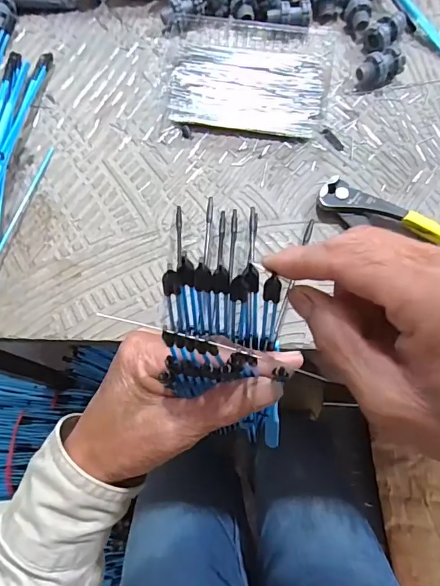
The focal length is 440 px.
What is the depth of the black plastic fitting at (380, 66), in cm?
37.2
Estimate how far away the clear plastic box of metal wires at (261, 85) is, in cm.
38.7
